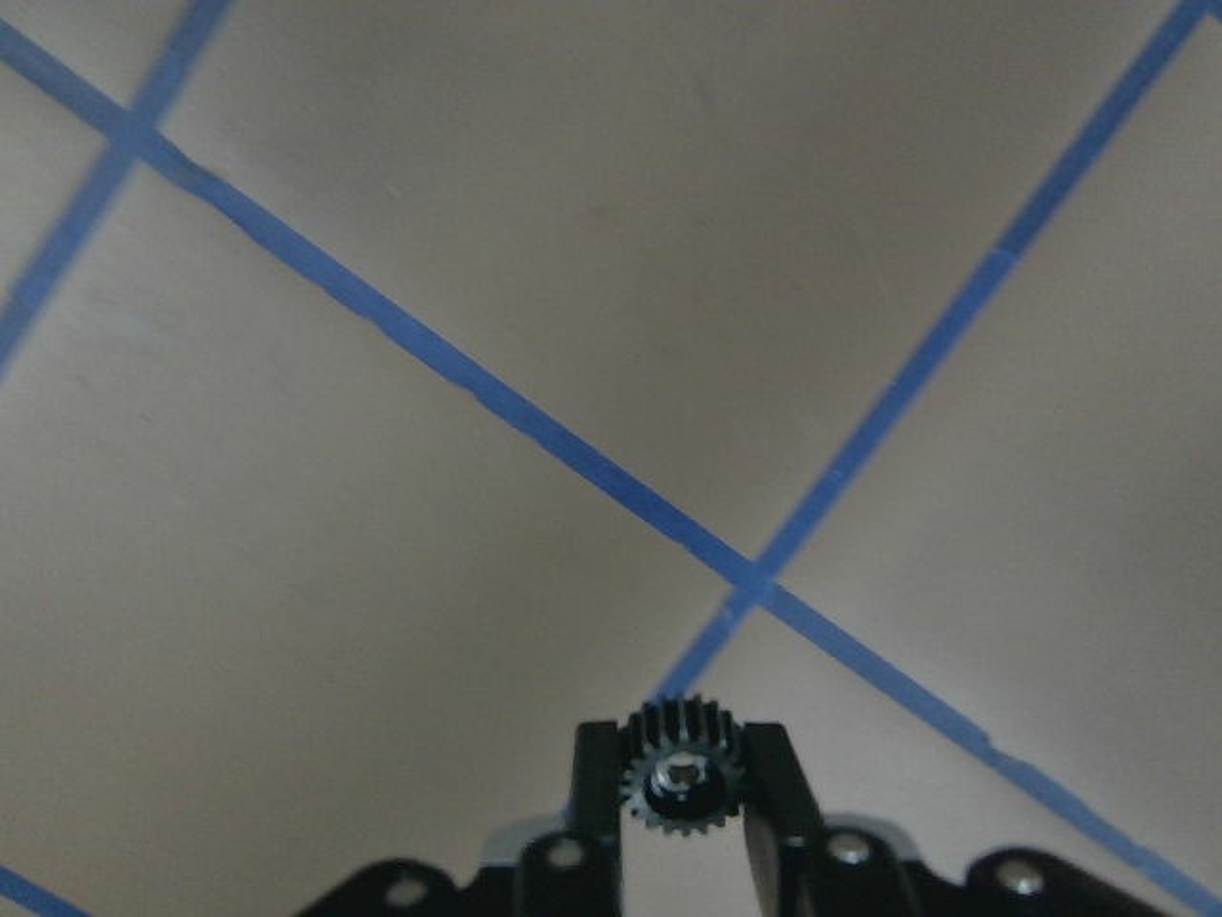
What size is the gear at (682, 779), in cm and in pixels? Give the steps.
Actual span ≈ 2.0 cm
Opposite edges: (682, 700), (682, 833)
Apparent span = 833 - 700 = 133 px
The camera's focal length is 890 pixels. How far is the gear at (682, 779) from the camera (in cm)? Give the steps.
Distance from the camera = focal length * actual span / apparent span = 890 * 2.0 / 133 = 13.4 cm
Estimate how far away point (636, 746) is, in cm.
14.7
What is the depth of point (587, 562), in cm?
30.1
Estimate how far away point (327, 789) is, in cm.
31.2
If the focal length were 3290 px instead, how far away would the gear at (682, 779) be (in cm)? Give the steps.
Distance from the camera = focal length * actual span / apparent span = 3290 * 2.0 / 133 = 49.5 cm
